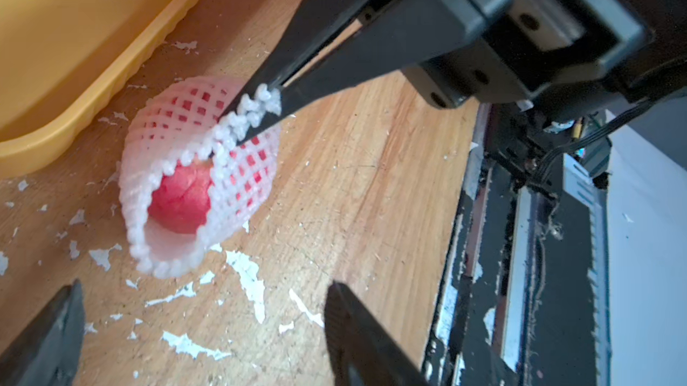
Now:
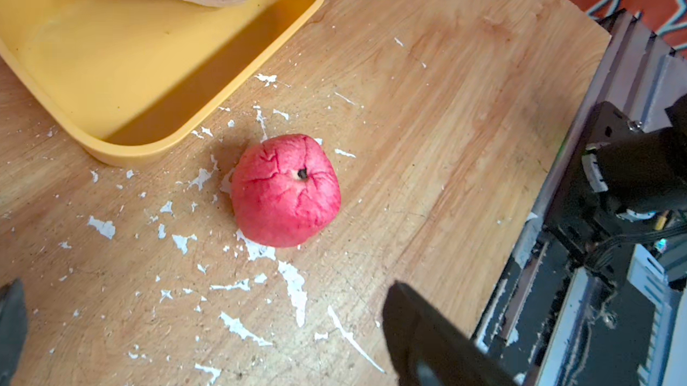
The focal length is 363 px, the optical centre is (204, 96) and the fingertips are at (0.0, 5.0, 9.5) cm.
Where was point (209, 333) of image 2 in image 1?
[151, 363]
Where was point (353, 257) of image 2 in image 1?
[309, 227]
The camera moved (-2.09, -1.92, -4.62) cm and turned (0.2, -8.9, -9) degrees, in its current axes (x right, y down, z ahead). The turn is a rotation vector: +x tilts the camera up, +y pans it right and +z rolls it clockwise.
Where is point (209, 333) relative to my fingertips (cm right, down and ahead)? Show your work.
Same point in image 1: (151, 363)
Lens distortion: small
Corrected for the turn = (151, 363) rotated by (-0.2, 8.9, 9) degrees = (167, 353)
Disparity in x = 167 - 209 = -42 px
Pixels from centre = 167 - 204 = -37 px
Depth = (focal length * move right - pixels from centre * move ahead) / disparity = (363 * (-2.09) - (-37) * (-4.62)) / (-42) = (-758.67 - 170.94) / (-42) = -929.61 / (-42) = 22.1 cm
Right of the camera ~ 0.3 cm
Down from the camera ~ 13.6 cm
Offset = (right, down, depth) - fingertips = (0.3, 13.6, 22.1) - (0.0, 5.0, 9.5) = (0.3, 8.6, 12.6) cm
Between the fingers? no
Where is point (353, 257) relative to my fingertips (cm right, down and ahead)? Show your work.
Same point in image 1: (309, 227)
Lens distortion: small
Corrected for the turn = (309, 227) rotated by (-0.2, 8.9, 9) degrees = (350, 256)
Disparity in x = 350 - 353 = -3 px, too small to triangulate
Depth ~ 27.1 cm
Right of the camera ~ 11.1 cm
Down from the camera ~ 11.3 cm
Offset = (right, down, depth) - fingertips = (11.1, 11.3, 27.1) - (0.0, 5.0, 9.5) = (11.1, 6.3, 17.6) cm
Between the fingers? no
